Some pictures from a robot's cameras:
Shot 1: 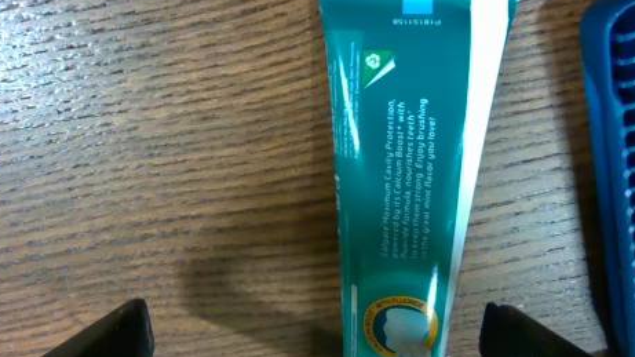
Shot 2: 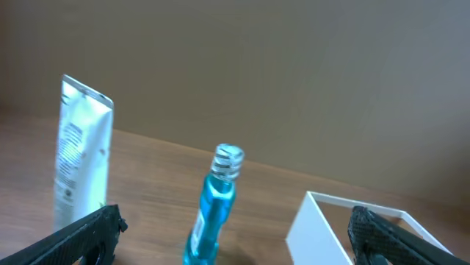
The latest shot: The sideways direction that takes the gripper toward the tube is left.
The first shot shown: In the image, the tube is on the right.
